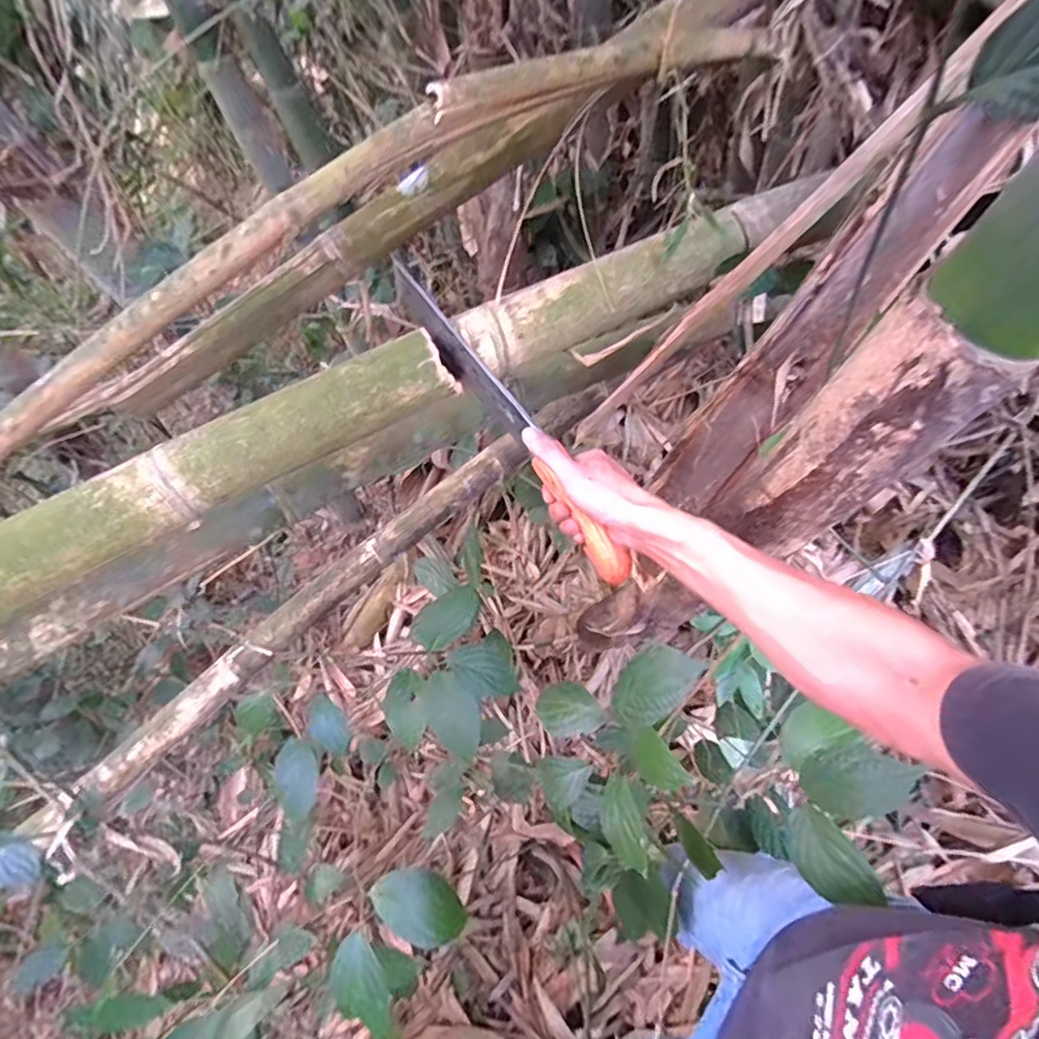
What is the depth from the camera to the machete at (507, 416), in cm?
56.5
